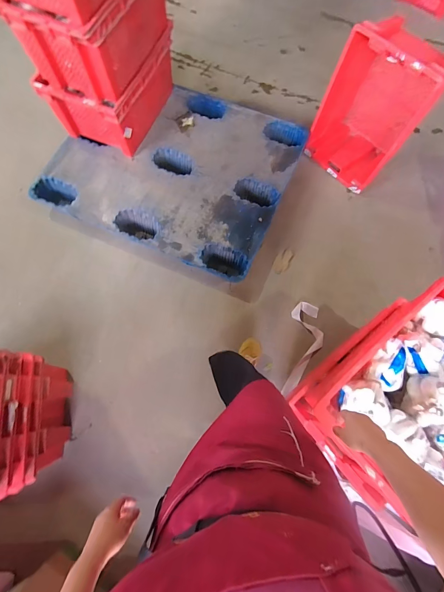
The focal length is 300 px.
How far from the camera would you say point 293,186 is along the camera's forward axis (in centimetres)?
171.4

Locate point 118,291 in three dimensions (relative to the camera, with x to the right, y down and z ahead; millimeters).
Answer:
(-539, -23, 1541)

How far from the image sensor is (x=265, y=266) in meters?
1.557

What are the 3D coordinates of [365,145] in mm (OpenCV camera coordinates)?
(837, -881, 1739)

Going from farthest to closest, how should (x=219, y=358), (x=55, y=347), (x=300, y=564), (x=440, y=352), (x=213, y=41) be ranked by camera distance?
(x=213, y=41) > (x=55, y=347) > (x=219, y=358) > (x=440, y=352) > (x=300, y=564)

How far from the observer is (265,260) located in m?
1.564

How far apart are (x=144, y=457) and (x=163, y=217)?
3.677 ft

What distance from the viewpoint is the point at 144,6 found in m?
1.182

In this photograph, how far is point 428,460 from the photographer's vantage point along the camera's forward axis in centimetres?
80.2

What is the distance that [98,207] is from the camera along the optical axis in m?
1.521

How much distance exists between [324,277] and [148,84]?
4.209ft

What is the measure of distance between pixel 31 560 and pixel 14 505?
0.229m

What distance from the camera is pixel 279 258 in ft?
5.125

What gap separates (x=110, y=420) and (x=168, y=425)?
259mm

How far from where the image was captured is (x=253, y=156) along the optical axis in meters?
1.575

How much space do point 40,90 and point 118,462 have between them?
1693 mm

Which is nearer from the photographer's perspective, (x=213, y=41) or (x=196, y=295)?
(x=196, y=295)

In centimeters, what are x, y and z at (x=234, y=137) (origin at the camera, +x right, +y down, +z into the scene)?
(7.0, -88.3, 165.4)

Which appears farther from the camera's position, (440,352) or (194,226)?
(194,226)

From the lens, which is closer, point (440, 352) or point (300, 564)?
point (300, 564)

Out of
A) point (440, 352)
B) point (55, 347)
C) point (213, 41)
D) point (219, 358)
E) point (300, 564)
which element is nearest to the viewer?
point (300, 564)

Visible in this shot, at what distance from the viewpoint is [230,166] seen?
5.232 feet

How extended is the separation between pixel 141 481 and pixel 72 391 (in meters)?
0.504
